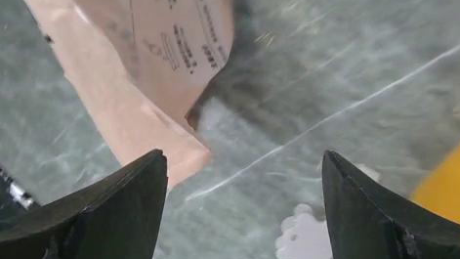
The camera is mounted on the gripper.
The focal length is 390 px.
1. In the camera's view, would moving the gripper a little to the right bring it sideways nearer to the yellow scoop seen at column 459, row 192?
Yes
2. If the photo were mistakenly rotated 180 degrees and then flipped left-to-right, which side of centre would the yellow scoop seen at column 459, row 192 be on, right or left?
Right
